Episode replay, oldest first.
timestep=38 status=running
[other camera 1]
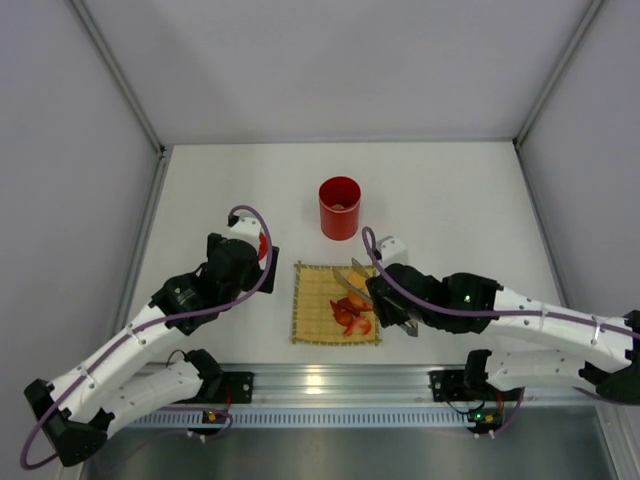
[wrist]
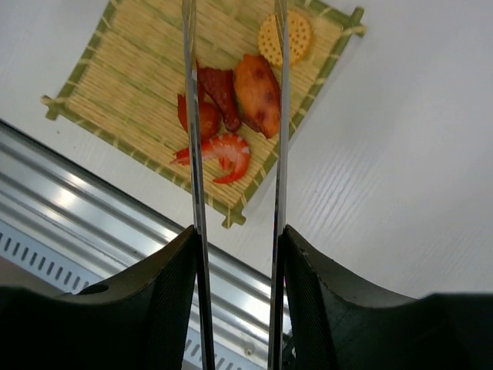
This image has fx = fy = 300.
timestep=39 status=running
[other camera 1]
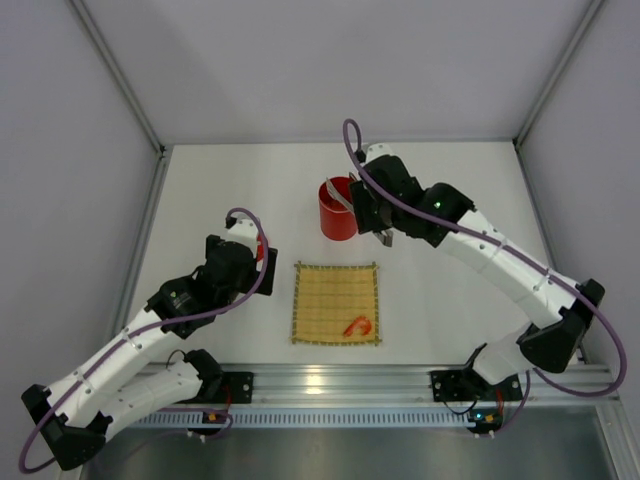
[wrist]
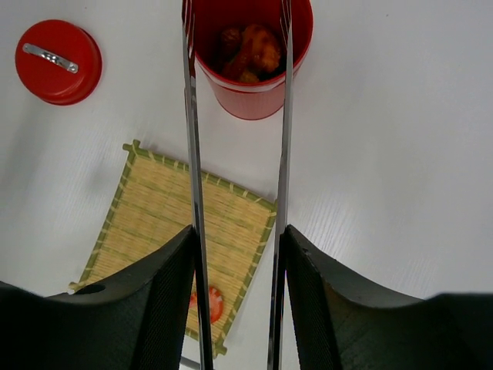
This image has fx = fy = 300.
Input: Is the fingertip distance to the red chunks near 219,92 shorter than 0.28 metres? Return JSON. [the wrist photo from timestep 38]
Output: {"result": true}
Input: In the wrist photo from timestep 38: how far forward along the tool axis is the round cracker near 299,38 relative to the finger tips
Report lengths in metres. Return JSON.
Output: {"result_m": 0.185}
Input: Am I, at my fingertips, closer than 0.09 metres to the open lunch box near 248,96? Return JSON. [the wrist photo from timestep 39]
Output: {"result": false}
